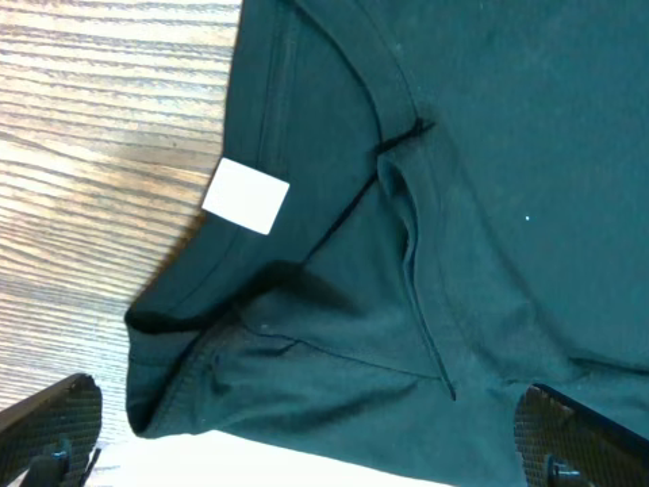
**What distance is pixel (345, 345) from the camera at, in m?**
0.242 metres

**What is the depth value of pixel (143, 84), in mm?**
198 millimetres

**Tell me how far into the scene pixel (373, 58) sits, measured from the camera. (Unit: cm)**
20.7 centimetres

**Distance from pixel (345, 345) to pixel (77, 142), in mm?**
169 millimetres

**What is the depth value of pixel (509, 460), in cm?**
28.1 centimetres

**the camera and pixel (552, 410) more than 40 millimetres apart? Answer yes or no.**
Yes

